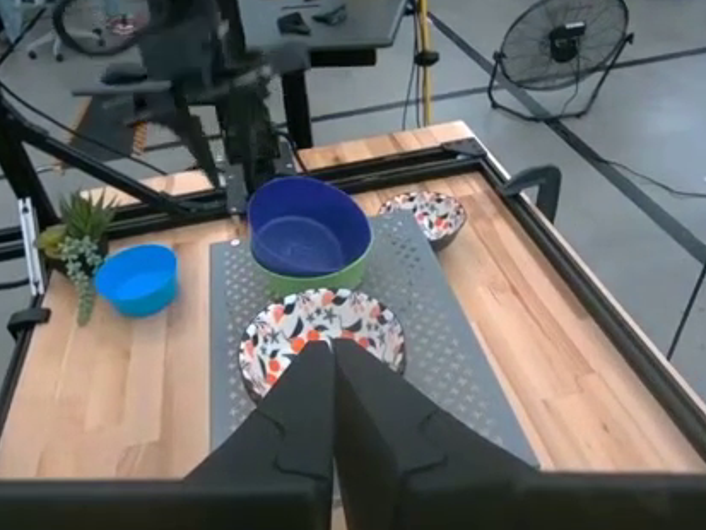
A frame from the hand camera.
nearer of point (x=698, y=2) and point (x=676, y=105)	point (x=676, y=105)
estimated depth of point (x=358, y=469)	0.08m
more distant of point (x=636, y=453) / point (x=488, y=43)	point (x=488, y=43)
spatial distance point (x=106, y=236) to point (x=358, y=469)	0.87m
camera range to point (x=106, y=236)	0.85m
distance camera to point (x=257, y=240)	0.52m
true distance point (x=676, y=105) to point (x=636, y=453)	2.81m
